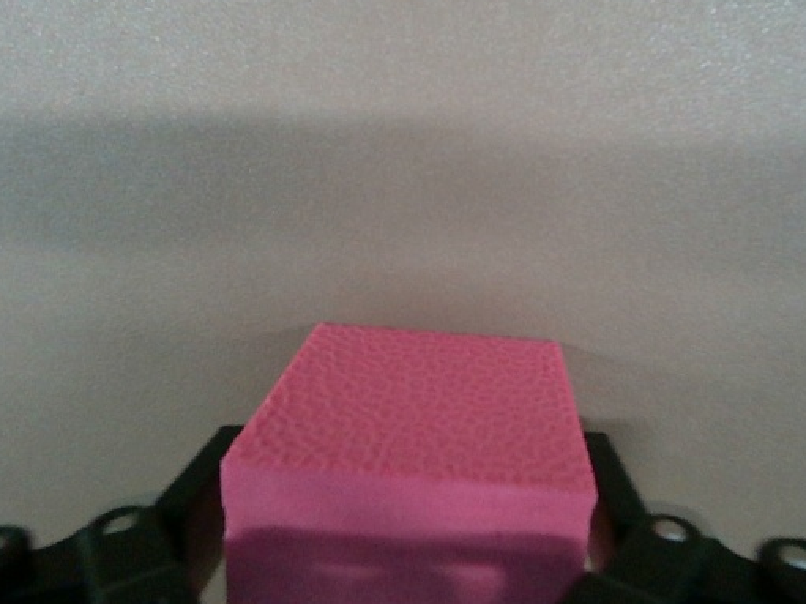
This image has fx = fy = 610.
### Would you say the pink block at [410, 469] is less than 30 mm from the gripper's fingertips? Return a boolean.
False

